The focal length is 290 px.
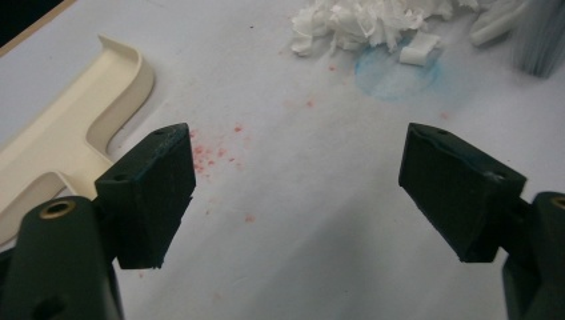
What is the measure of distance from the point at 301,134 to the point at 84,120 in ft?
0.577

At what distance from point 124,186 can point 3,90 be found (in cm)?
33.6

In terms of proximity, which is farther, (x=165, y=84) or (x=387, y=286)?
(x=165, y=84)

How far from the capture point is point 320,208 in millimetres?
138

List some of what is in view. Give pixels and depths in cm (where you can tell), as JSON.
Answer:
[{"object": "shreds", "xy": [360, 22], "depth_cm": 18.5}, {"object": "faint blue ring", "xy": [396, 74]}, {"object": "cream dustpan", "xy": [72, 140], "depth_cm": 21.5}]

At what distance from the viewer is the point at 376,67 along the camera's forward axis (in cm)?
17.1

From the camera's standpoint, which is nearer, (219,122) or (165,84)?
(219,122)

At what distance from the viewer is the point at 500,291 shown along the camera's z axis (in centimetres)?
10.5

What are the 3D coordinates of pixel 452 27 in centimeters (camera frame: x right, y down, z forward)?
(10.1, -7.9, 17.0)

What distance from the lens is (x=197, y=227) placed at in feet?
0.496

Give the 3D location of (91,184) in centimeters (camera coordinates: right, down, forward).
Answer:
(-12.1, 1.5, 18.2)

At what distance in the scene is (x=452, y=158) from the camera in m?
0.078

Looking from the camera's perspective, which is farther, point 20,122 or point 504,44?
point 20,122

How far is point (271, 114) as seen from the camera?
0.576 ft

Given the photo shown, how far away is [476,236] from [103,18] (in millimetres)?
380

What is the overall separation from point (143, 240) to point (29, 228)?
2.4 centimetres

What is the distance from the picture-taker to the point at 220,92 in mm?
198

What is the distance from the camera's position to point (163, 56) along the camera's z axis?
0.784ft
